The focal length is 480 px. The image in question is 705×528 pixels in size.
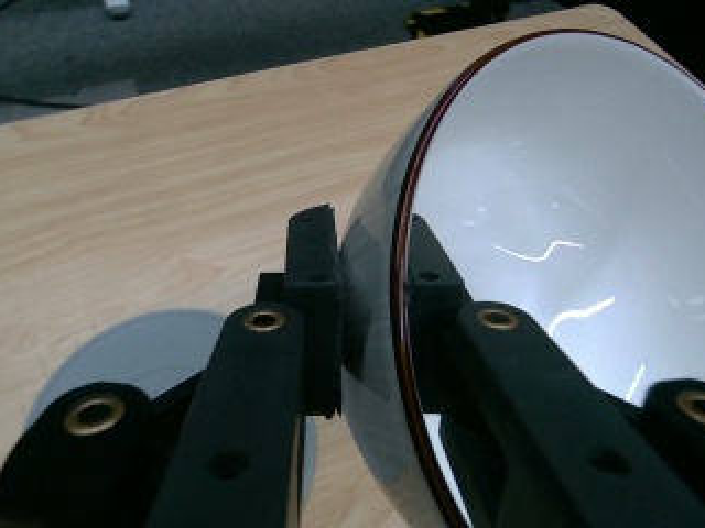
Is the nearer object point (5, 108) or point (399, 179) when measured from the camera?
point (399, 179)

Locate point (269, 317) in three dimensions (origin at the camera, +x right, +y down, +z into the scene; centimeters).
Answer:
(-1.4, 0.9, 7.9)

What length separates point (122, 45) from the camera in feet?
4.001

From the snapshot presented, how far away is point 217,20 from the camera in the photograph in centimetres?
133.7

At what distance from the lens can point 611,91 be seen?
0.148 metres

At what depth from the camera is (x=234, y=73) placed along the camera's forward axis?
1253 mm

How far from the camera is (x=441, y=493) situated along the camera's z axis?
0.244ft

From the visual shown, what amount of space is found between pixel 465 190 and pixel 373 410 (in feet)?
0.314

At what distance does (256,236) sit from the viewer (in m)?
0.337

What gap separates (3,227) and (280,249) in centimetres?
18.7

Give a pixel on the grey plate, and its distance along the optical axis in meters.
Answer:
[131,353], 0.277 meters

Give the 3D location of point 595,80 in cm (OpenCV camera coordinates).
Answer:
(7.1, -5.4, 14.4)

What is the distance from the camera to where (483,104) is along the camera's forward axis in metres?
0.140

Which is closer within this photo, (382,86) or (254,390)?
(254,390)

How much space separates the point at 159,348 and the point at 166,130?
0.602 feet

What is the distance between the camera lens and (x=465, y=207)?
16.5 centimetres

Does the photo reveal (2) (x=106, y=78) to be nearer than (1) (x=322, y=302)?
No
